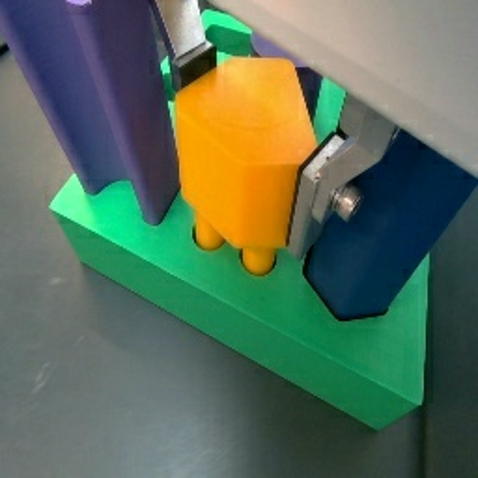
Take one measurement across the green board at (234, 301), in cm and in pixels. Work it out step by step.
True size ≈ 22.8 cm
Edge pixels: (84, 262), (424, 350)
Size in the image = √((424 − 84)² + (350 − 262)²) = 351 px
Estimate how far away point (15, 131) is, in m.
0.30
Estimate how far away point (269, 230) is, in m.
0.14
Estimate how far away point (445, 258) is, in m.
0.21
